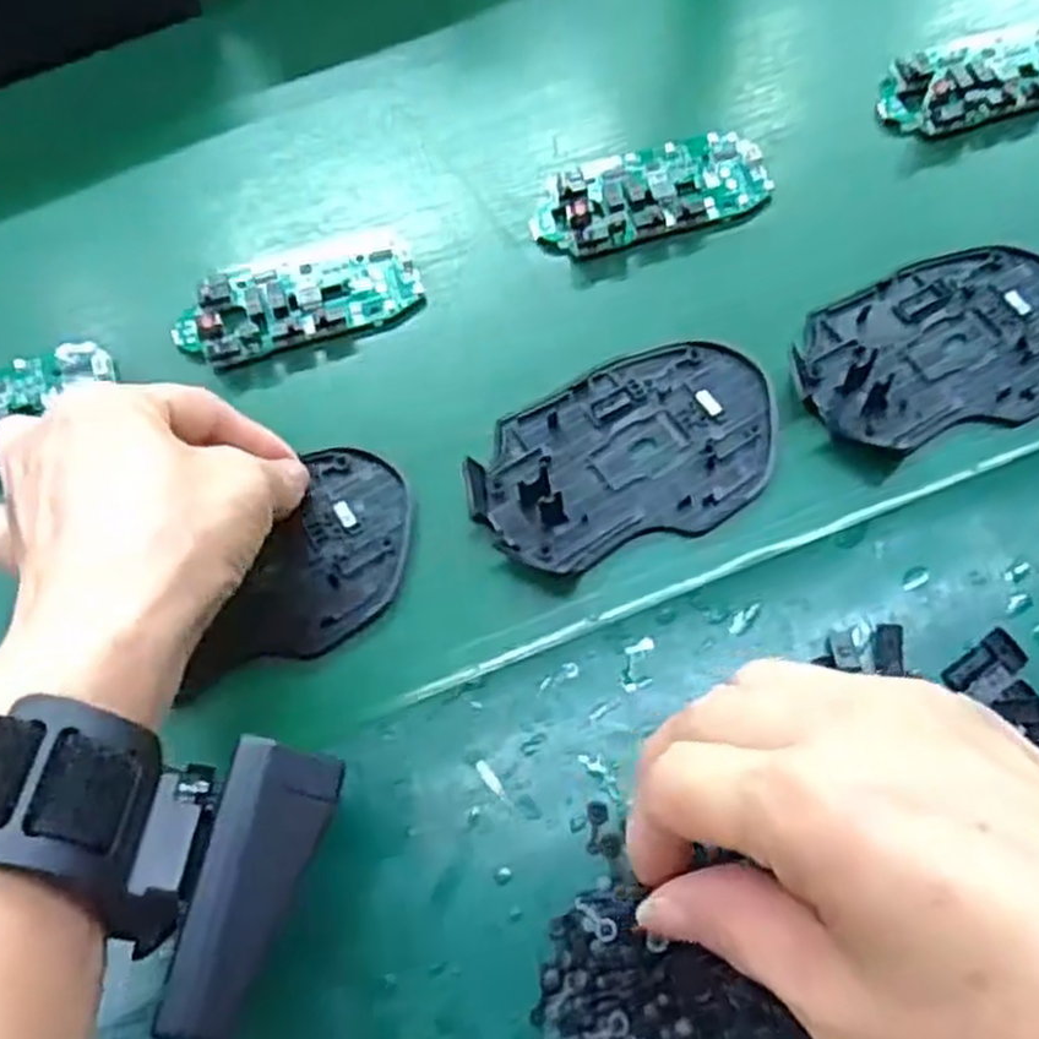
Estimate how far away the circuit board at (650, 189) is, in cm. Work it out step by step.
Edge pixels: (529, 227), (766, 166)
Real size ≈ 10.2 cm
Size in the image = √((766 − 529)² + (227 − 166)²) = 245 px
Focal length ≈ 930 px
Depth = focal length × real size / size in the image = 930 × 10.2 / 245 = 38.7 cm
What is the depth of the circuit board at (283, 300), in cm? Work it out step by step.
Edge pixels: (171, 332), (417, 267)
Real size ≈ 10.2 cm
Size in the image = √((417 − 171)² + (332 − 267)²) = 254 px
Depth = focal length × real size / size in the image = 930 × 10.2 / 254 = 37.3 cm
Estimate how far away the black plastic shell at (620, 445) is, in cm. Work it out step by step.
Edge pixels: (468, 509), (774, 410)
Real size ≈ 11.4 cm
Size in the image = √((774 − 468)² + (509 − 410)²) = 322 px
Depth = focal length × real size / size in the image = 930 × 11.4 / 322 = 32.9 cm
